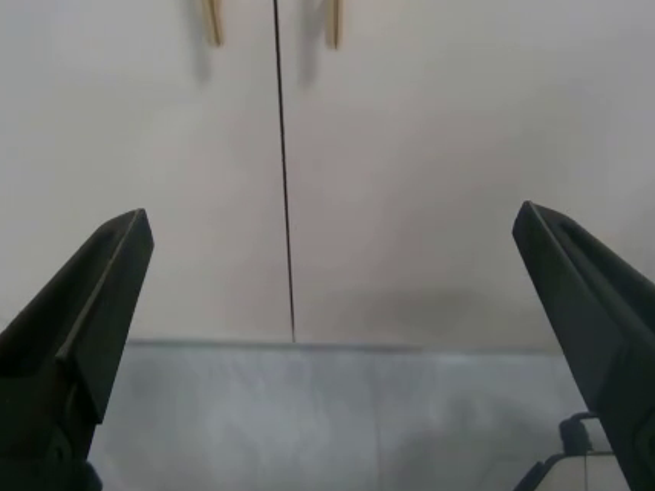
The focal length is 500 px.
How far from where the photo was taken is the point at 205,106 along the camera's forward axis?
16.19 inches

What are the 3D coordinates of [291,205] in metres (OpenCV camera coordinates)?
(-0.036, -0.040, 0.504)

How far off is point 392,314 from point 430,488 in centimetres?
26.9

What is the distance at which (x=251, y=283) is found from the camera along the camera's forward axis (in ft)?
1.992

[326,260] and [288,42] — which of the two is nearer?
[288,42]

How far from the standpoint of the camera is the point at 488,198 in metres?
0.500

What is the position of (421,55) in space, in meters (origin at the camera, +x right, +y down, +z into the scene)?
(0.072, -0.145, 0.381)

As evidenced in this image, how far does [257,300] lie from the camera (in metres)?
0.637

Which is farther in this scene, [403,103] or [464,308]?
[464,308]

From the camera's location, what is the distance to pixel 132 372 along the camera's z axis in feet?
2.691

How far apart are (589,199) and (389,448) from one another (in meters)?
0.462

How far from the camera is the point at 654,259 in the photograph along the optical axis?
1.910 ft

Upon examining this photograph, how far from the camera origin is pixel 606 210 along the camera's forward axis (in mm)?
518

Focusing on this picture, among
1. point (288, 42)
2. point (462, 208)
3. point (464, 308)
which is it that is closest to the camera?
point (288, 42)

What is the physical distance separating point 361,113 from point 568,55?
0.532ft

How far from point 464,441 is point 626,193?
17.44 inches

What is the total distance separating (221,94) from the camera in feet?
1.320

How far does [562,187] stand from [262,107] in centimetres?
29.8

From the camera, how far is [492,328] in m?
0.700

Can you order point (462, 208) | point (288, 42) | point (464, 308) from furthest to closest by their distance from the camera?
point (464, 308) → point (462, 208) → point (288, 42)

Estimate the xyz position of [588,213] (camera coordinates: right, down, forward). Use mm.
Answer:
(268, -33, 521)

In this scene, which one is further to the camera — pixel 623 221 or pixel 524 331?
pixel 524 331

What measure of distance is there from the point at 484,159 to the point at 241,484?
0.564 meters
